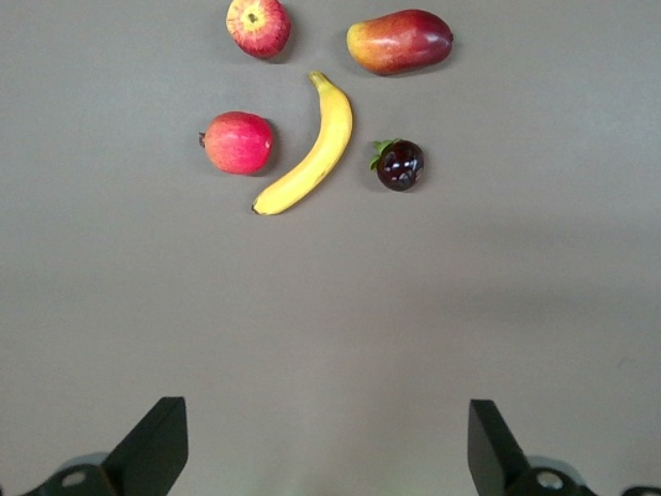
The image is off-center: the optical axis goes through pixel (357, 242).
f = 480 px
Give me the position of the banana, taking the gripper's closed fingertip point as the reference, in cm along the camera axes (x right, y down, z forward).
-5.3, -14.4, 42.3
